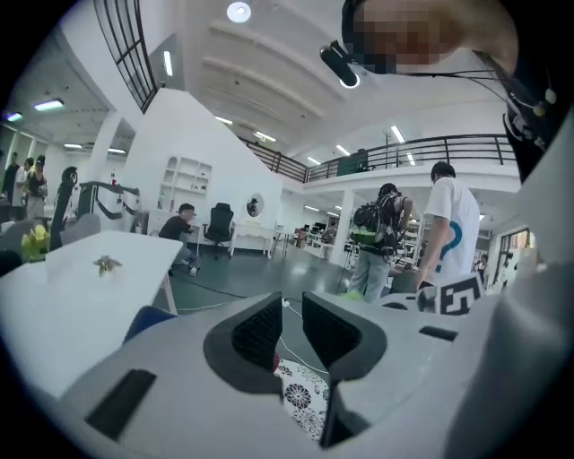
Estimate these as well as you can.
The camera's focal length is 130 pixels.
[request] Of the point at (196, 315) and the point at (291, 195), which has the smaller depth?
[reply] point at (196, 315)
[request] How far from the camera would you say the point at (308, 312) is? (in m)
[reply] 0.10
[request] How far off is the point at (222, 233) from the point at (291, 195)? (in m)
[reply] 2.34
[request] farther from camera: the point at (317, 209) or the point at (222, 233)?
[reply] point at (317, 209)
